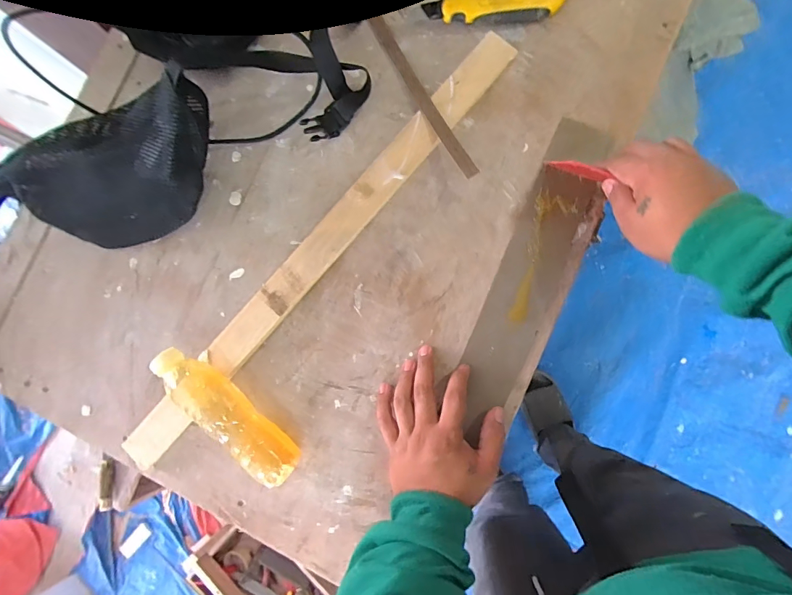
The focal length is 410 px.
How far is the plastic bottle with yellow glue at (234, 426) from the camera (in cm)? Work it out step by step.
Edge pixels: (161, 352), (290, 475)
Physical size ≈ 18.9 cm
Apparent size = √((290 − 161)² + (475 − 352)²) = 178 px
Distance = focal length × physical size / apparent size = 410 × 18.9 / 178 = 43.5 cm
